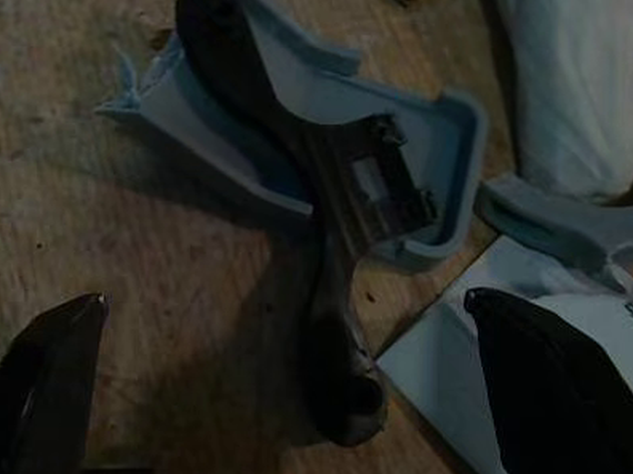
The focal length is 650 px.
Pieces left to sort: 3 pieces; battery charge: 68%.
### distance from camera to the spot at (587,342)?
Along the camera's viewing axis, the spot at (587,342) is 91 millimetres out.

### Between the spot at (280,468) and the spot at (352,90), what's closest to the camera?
Of the spot at (352,90) and the spot at (280,468), the one nearer the lens is the spot at (280,468).

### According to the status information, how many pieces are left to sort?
There are 3 pieces left to sort.

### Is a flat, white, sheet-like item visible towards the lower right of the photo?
Yes, a flat, white, sheet-like item is visible there.

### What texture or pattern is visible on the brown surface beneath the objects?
The brown surface shows a streaked, wood-like grain.

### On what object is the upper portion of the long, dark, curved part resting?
It is resting on a broken, blue-grey, tray-like piece.

